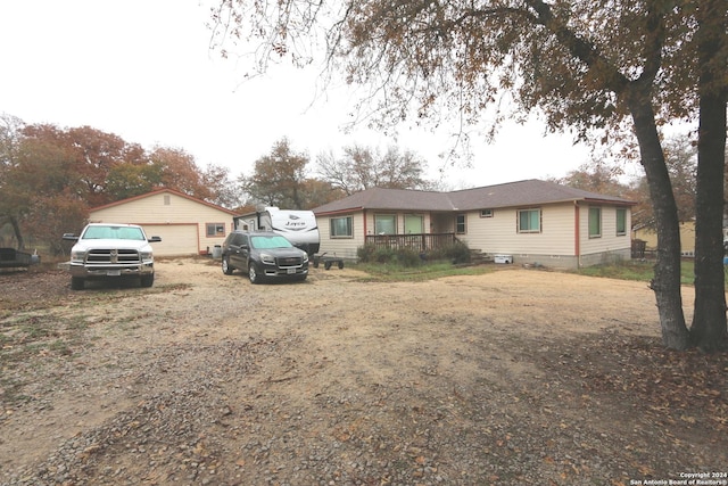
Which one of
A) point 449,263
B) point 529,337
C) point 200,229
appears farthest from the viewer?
point 200,229

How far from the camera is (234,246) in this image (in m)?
12.2

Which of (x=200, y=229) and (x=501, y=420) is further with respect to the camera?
(x=200, y=229)

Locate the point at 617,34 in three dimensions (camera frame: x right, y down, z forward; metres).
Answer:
(2.79, -2.29, 3.80)

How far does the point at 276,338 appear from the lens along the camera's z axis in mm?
4980

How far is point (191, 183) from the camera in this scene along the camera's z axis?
3334 cm

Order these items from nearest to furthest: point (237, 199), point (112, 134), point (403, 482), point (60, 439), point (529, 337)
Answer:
point (403, 482) → point (60, 439) → point (529, 337) → point (112, 134) → point (237, 199)

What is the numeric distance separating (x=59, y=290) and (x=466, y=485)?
10574 millimetres

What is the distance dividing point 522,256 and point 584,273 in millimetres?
3054

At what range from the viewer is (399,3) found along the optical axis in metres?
4.84

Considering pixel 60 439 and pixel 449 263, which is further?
pixel 449 263

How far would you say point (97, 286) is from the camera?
9633 millimetres

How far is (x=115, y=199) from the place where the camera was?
2877 centimetres

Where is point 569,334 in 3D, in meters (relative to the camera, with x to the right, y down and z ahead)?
(3.09, 1.37, 5.19)

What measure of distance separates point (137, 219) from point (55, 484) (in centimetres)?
2286

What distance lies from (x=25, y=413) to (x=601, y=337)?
21.7ft

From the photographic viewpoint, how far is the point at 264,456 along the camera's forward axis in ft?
7.69

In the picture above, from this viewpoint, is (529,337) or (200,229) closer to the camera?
(529,337)

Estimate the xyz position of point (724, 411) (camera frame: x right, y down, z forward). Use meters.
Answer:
(3.02, 1.41, 2.89)

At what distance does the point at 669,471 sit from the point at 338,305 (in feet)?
18.5

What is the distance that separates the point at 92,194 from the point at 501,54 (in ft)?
111

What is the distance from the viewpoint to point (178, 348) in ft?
14.7

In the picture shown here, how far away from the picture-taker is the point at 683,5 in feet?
8.83
